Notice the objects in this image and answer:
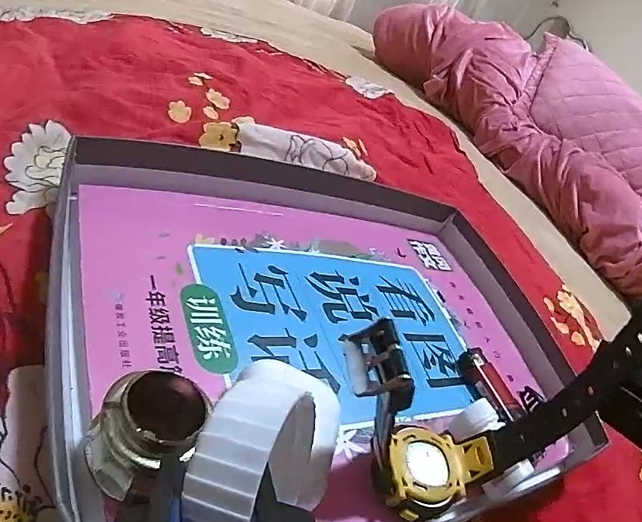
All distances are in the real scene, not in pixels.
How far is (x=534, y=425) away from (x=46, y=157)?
0.294 metres

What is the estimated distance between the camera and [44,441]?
123mm

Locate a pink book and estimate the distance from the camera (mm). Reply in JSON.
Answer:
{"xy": [146, 233], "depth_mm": 226}

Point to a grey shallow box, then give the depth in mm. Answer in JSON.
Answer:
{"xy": [269, 177], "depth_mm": 296}

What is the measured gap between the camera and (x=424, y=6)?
3.503 ft

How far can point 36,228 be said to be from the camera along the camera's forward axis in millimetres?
192

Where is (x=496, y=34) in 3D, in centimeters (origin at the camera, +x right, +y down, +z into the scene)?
(44.3, -55.2, 95.2)

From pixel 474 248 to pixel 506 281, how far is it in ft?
0.137

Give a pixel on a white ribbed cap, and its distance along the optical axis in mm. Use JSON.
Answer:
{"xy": [259, 441], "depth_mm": 93}

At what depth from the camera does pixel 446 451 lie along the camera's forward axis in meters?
0.184

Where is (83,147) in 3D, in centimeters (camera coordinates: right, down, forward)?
(-12.8, -7.0, 22.8)

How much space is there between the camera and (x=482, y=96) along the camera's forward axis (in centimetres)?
89.0

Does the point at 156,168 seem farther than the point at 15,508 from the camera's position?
Yes

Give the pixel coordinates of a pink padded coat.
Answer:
(593,166)

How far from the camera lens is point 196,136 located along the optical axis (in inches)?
13.11

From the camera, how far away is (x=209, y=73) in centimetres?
43.0

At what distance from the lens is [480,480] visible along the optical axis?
0.175 m

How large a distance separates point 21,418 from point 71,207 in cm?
12.4

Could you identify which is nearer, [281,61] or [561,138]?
[281,61]

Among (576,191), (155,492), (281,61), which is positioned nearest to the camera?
(155,492)

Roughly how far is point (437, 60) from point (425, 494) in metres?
1.007

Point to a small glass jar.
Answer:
(146,427)
